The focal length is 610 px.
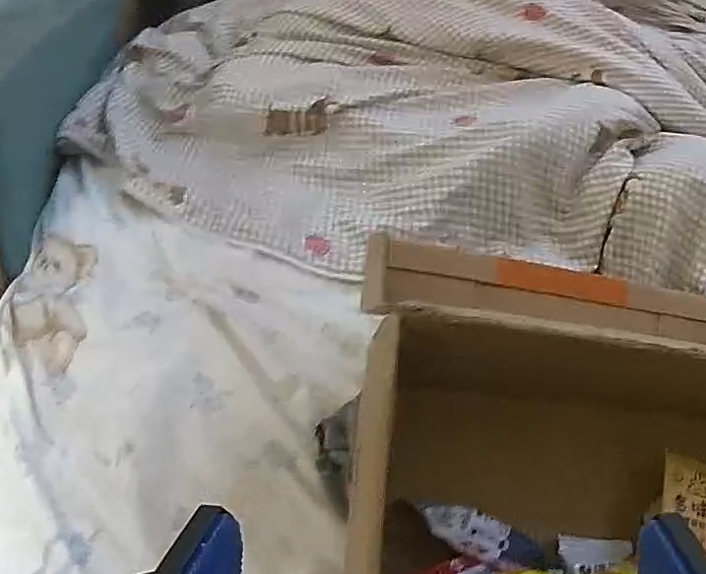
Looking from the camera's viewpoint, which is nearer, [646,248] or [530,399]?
[530,399]

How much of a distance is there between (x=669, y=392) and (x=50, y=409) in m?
0.36

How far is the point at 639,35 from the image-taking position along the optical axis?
618 mm

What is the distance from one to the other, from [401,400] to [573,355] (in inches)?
3.85

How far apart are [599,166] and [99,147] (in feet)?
1.53

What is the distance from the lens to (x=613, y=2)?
113.8cm

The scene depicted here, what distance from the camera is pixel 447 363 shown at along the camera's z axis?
260mm

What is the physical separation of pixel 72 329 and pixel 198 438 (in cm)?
13.8

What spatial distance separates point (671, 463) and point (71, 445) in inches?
13.54

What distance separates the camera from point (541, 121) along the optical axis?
0.51 m

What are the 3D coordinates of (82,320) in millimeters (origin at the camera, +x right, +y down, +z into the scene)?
(-200, 20, 415)

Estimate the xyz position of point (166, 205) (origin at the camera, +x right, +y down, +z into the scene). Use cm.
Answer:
(-15.9, -7.1, 49.9)

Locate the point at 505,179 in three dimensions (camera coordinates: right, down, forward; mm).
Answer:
(128, -94, 504)

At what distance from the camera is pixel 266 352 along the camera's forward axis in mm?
415

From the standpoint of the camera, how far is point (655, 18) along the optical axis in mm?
1067

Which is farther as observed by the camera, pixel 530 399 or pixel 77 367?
pixel 77 367

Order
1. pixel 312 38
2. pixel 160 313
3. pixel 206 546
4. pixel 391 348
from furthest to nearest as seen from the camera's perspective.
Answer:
pixel 312 38 > pixel 160 313 > pixel 391 348 > pixel 206 546

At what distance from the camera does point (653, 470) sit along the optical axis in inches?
11.59

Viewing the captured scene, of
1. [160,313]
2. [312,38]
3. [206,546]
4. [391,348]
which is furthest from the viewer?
[312,38]

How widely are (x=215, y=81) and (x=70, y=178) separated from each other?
0.586 feet

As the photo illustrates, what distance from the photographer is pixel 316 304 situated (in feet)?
1.51

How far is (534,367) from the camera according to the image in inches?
10.05

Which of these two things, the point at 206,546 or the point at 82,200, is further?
the point at 82,200
